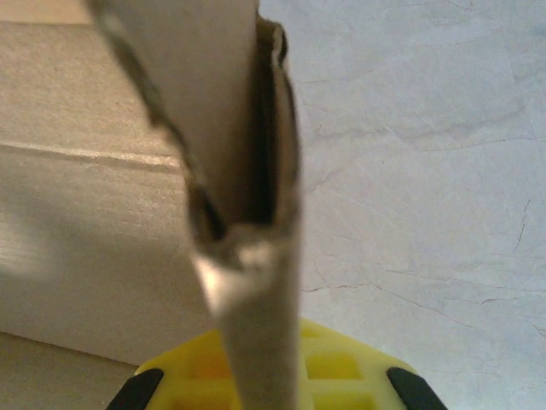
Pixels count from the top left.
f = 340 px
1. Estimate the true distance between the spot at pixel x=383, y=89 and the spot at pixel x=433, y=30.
Approximately 5.4 cm
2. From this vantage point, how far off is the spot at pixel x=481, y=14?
Approximately 23.8 cm
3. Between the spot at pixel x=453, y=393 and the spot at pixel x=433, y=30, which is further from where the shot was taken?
The spot at pixel x=453, y=393
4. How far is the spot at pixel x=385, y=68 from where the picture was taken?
Approximately 24.7 cm
